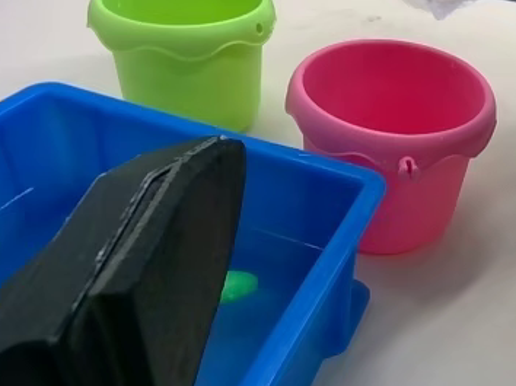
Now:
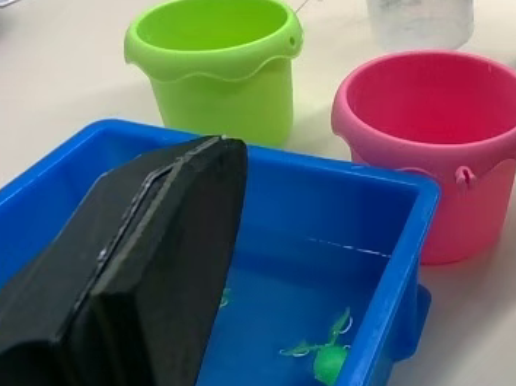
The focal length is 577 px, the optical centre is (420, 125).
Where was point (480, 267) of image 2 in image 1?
[422, 263]
